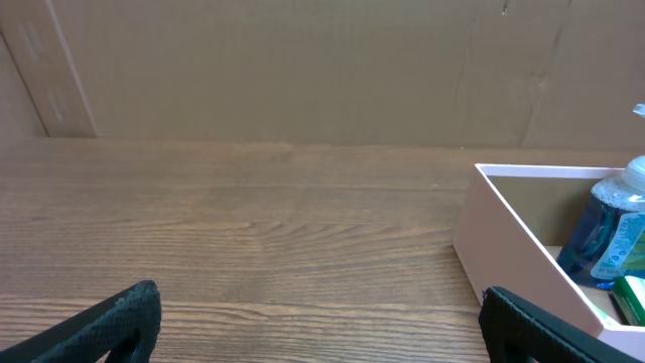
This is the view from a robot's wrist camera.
| the bottle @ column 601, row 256 forward distance from tips along the tool axis | 16.7 centimeters. |
| required lateral move for the bottle | Right. |
